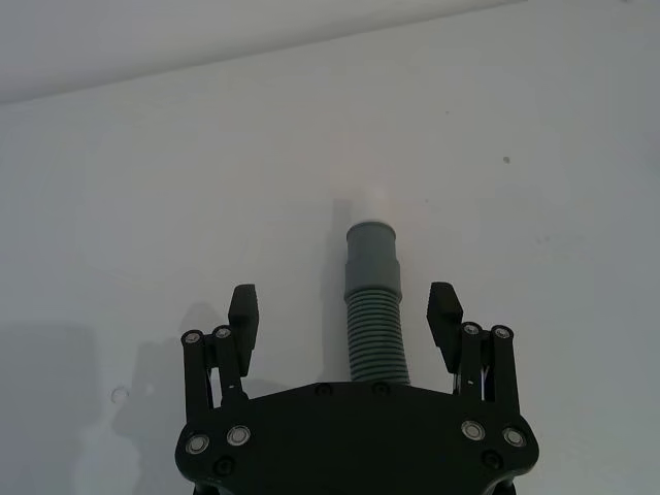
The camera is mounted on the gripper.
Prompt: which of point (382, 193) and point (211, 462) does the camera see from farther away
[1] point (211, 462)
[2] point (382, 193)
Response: 2

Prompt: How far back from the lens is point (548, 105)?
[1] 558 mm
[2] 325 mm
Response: 2

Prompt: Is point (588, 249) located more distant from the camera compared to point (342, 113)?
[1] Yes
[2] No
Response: 2

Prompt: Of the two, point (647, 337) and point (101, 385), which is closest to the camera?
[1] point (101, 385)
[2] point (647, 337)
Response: 1

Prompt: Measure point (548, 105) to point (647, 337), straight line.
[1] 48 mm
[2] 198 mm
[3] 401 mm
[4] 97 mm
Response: 2

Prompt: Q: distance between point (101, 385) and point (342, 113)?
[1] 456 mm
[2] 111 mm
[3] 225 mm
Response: 3

